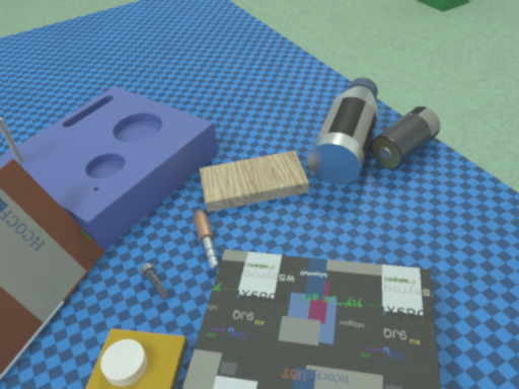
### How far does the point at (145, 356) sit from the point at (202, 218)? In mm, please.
around 121 millimetres

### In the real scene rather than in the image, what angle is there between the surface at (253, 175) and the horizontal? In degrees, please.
around 0 degrees

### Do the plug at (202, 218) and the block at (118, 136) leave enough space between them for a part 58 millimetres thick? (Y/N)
N

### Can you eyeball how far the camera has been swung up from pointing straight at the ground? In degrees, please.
around 47 degrees

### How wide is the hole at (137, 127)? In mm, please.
around 46 millimetres

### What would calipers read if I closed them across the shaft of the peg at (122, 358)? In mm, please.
around 26 millimetres

